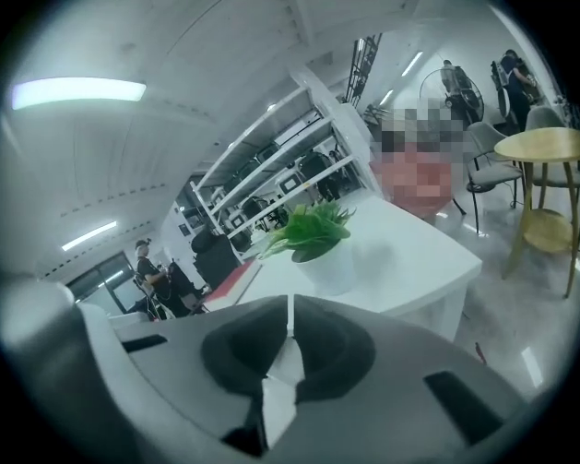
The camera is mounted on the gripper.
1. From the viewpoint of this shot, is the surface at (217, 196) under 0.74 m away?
no
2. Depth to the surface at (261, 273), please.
0.58 m
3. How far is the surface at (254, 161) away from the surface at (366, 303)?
1.66 m
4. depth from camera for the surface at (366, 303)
0.19 m
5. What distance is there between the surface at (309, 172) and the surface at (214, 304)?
1.36 m
